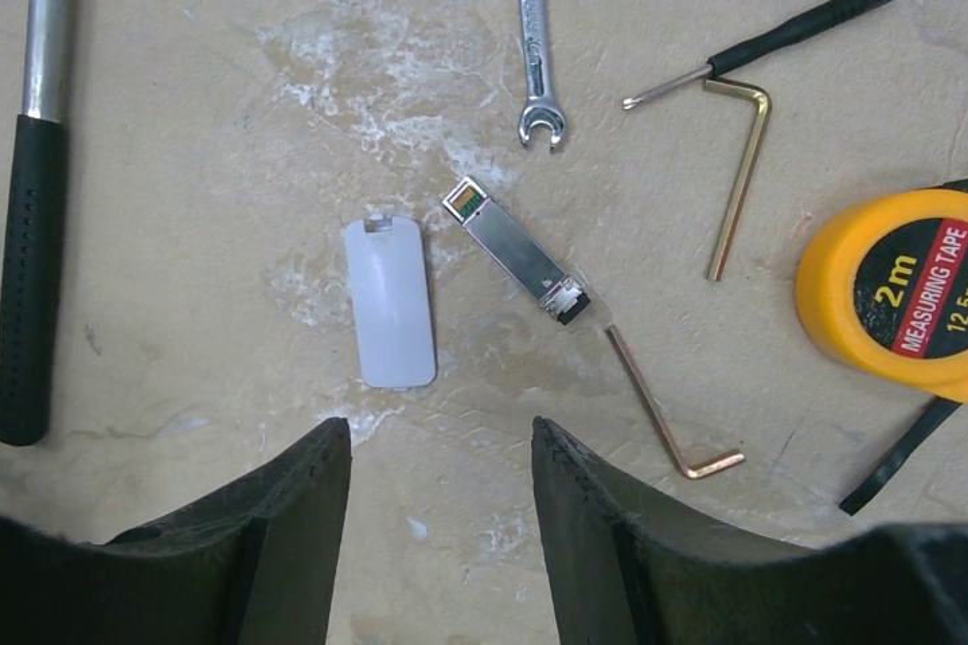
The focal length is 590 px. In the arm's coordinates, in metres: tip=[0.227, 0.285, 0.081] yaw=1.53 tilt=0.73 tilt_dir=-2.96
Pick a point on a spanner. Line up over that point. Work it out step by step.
Spanner: at (542, 114)
Where the gripper would land: (476, 385)
Error right in the image ≈ 0.022 m
Error up in the image ≈ 0.092 m
Image right, in the arm's axes = (cos(yaw), sin(yaw)) = (cos(1.53), sin(1.53)) = (0.041, 0.999)
Image up, in the arm's axes = (-sin(yaw), cos(yaw)) = (-0.999, 0.041)
Move = error right × image right + error up × image up = 0.022 × (0.041, 0.999) + 0.092 × (-0.999, 0.041) = (-0.091, 0.026) m
Target = tip + move = (0.227, 0.285) + (-0.091, 0.026) = (0.136, 0.311) m
Length of the move = √((-0.091)² + 0.026²) = 0.095 m
Lined up already (within 0.02 m)? 0.095 ≥ 0.02, so no
